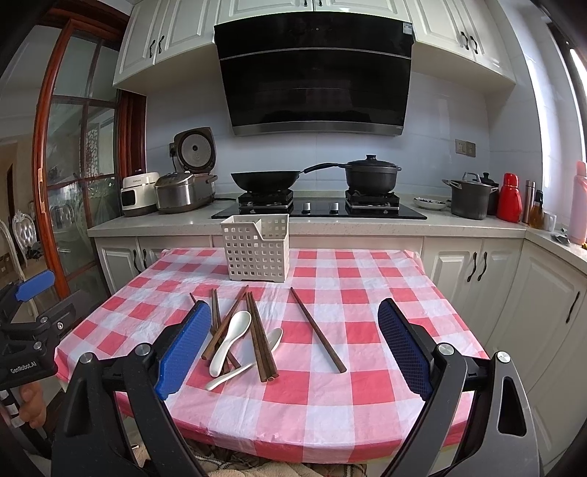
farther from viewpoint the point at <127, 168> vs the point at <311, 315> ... The point at <127, 168>.
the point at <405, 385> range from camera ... 23.4 centimeters.
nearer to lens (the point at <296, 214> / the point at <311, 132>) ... The point at <296, 214>.
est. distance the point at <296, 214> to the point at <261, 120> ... 61.3 centimeters.
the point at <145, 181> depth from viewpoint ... 98.4 centimeters.
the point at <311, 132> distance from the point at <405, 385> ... 120.8 centimeters.
